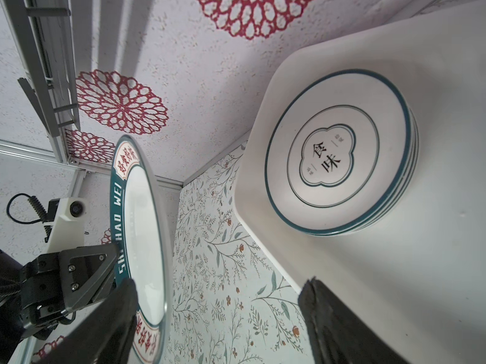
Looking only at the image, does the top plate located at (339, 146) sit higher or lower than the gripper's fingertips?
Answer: higher
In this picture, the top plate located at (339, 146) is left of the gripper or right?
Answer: right
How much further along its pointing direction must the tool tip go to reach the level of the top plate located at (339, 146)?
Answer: 16.5 cm
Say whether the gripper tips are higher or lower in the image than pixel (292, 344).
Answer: higher
